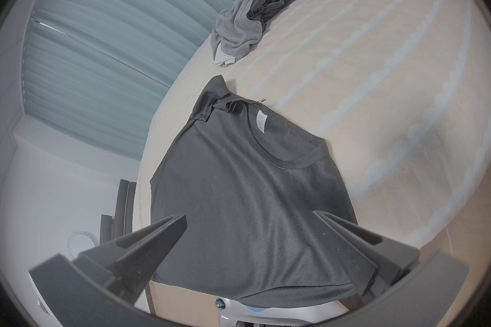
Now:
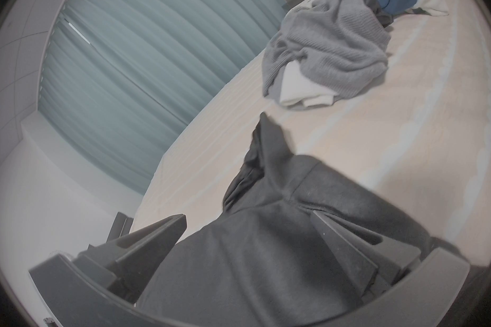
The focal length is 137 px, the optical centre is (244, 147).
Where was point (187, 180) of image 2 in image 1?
[177, 116]
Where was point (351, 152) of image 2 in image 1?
[231, 80]
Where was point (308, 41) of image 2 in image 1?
[222, 34]
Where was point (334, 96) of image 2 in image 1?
[235, 59]
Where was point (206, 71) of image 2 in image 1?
[179, 37]
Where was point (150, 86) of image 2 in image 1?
[131, 59]
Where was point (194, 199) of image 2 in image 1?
[182, 121]
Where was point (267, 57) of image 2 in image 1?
[213, 38]
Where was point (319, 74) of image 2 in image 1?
[225, 51]
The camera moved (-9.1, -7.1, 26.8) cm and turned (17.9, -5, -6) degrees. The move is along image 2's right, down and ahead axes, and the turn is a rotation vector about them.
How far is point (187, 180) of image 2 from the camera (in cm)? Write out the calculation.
In image 1: (177, 116)
Lens distortion: too large to triangulate
Depth: about 35.5 cm
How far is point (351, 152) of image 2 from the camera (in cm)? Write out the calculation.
In image 1: (231, 80)
Lens distortion: too large to triangulate
Depth: about 10.8 cm
